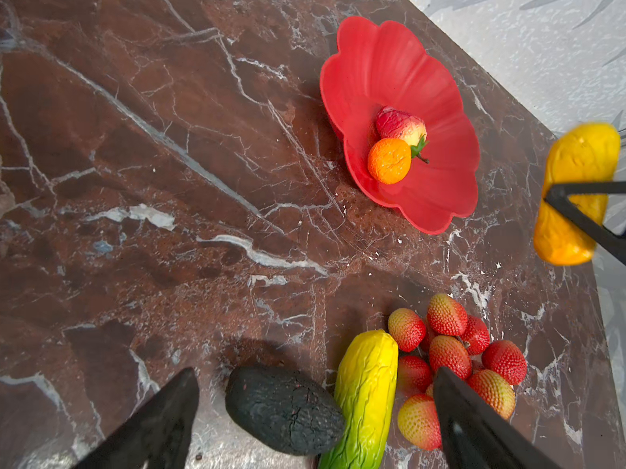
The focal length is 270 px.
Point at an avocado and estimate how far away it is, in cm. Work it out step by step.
Position in the image: (278, 404)
Edge pixels: (230, 375), (337, 442)
Apparent size = √((337 - 230)² + (442 - 375)²) = 126 px
Actual size ≈ 8.8 cm
Depth = focal length × actual size / apparent size = 270 × 8.8 / 126 = 18.9 cm
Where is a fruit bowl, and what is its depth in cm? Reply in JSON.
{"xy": [381, 70], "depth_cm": 35.7}
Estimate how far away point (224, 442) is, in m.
0.200
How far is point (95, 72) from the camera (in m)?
0.208
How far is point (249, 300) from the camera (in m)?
0.229
